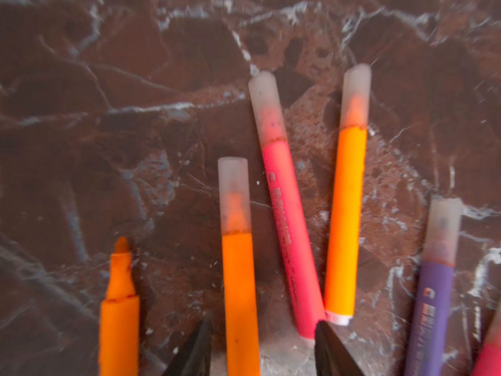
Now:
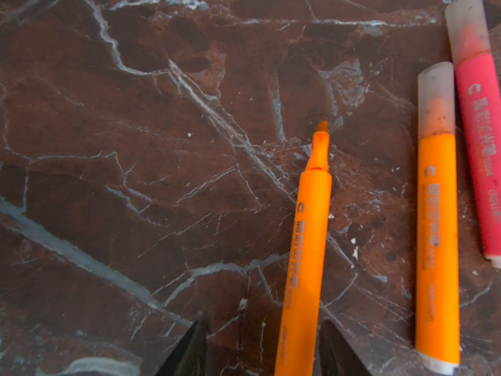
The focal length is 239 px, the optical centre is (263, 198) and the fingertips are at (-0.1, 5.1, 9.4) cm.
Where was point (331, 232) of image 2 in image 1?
[151, 347]
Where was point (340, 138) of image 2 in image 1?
[152, 244]
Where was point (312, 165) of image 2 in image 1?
[109, 296]
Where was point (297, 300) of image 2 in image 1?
out of view
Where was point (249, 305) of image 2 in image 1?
out of view
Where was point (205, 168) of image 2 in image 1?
out of view
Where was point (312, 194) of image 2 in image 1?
[110, 332]
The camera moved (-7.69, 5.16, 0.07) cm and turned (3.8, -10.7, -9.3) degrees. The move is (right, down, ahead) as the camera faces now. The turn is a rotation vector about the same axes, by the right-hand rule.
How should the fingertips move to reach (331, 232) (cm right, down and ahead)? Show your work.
In image 1: (151, 347)
Lens distortion: small
With the camera's turn undone = (151, 347) rotated by (-3.8, 10.7, 9.3) degrees = (176, 341)
Parallax in x = 176 - 331 = -155 px
Pixels from centre = 176 - 263 = -87 px
Depth = (focal length * move right - pixels from centre * move ahead) / parallax = (239 * (-7.69) - (-87) * 0.07) / (-155) = (-1837.91 - (-6.09)) / (-155) = -1831.82 / (-155) = 11.8 cm
Right of the camera ≈ 3.4 cm
Down from the camera ≈ 1.5 cm
Offset = (right, down, depth) - fingertips = (3.4, 1.5, 11.8) - (-0.1, 5.1, 9.4) = (3.5, -3.6, 2.4) cm
Between the fingers? no
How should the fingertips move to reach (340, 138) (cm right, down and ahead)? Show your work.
In image 1: (152, 244)
Lens distortion: small
With the camera's turn undone = (152, 244) rotated by (-3.8, 10.7, 9.3) degrees = (195, 243)
Parallax in x = 195 - 340 = -145 px
Pixels from centre = 195 - 263 = -68 px
Depth = (focal length * move right - pixels from centre * move ahead) / parallax = (239 * (-7.69) - (-68) * 0.07) / (-145) = (-1837.91 - (-4.76)) / (-145) = -1833.15 / (-145) = 12.6 cm
Right of the camera ≈ 4.1 cm
Down from the camera ≈ -3.0 cm
Offset = (right, down, depth) - fingertips = (4.1, -3.0, 12.6) - (-0.1, 5.1, 9.4) = (4.2, -8.1, 3.2) cm
Between the fingers? no
